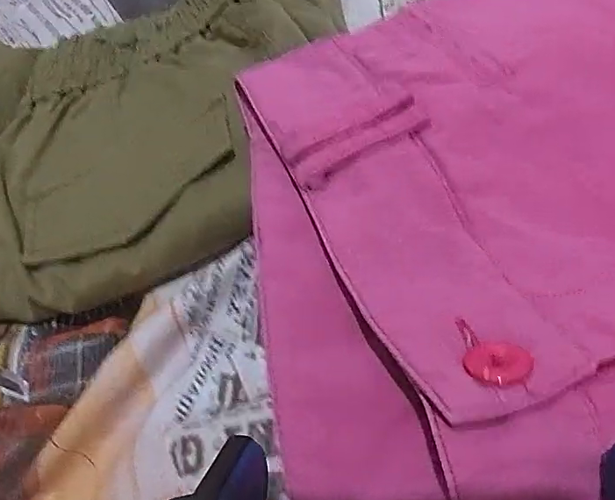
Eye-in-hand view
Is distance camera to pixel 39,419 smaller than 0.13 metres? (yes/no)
no
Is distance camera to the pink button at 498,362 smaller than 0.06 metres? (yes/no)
no
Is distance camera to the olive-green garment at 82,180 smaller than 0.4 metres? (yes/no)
yes
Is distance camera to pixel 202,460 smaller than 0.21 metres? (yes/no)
yes
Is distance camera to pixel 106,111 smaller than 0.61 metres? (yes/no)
yes
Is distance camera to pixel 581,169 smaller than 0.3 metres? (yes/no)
yes
